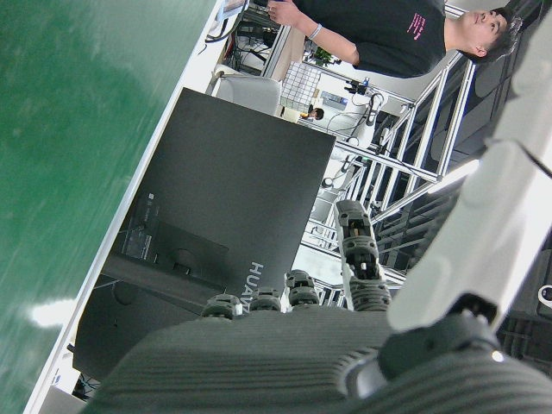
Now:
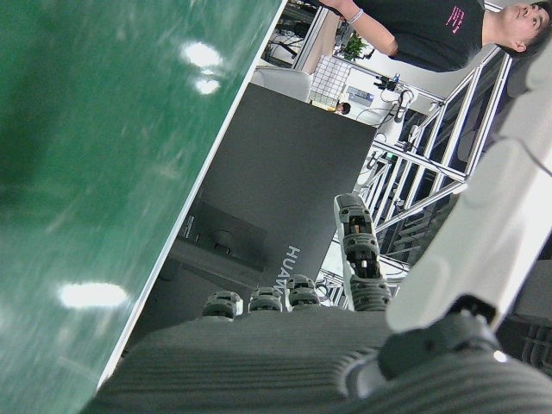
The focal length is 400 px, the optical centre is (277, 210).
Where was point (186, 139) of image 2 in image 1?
[93, 167]
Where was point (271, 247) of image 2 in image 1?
[234, 264]
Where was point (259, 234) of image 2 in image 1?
[220, 251]
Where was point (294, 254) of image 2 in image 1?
[258, 270]
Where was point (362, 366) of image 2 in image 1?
on the gripper
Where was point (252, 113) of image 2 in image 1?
[208, 125]
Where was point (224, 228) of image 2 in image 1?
[184, 246]
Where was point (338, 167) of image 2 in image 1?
[299, 178]
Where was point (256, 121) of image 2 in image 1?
[213, 133]
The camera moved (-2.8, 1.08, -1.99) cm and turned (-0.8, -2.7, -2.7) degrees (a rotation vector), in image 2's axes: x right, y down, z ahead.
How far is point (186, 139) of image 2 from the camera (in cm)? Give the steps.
In image 1: (93, 167)
Lens distortion: small
Without the rotation = (93, 167) rotated by (0.8, 2.7, 2.7) degrees = (117, 154)
Disparity in x = 117 − 186 = -69 px
Pixels from centre = 117 − 277 = -160 px
Depth = (focal length × move right − pixels from centre × move ahead) / disparity = (400 × (-2.8) − (-160) × (-1.99)) / (-69) = (-1120 − 318.4) / (-69) = -1438.4 / (-69) = 20.8 cm
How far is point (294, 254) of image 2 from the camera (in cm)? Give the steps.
In image 1: (258, 270)
Lens distortion: small
Without the rotation = (258, 270) rotated by (0.8, 2.7, 2.7) degrees = (274, 264)
Disparity in x = 274 − 294 = -20 px
Pixels from centre = 274 − 277 = -3 px
Depth = (focal length × move right − pixels from centre × move ahead) / disparity = (400 × (-2.8) − (-3) × (-1.99)) / (-20) = (-1120 − 5.97) / (-20) = -1125.97 / (-20) = 56.3 cm
